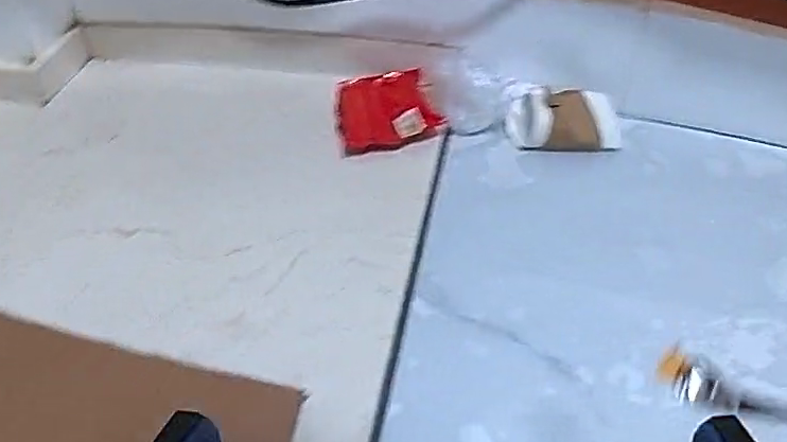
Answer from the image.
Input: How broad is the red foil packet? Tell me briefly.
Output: About 82 millimetres across.
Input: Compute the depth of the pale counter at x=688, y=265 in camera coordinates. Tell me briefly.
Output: Depth: 466 millimetres.
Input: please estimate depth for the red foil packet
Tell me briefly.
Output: Around 535 millimetres.
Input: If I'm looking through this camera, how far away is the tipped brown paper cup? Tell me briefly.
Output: Roughly 534 millimetres.
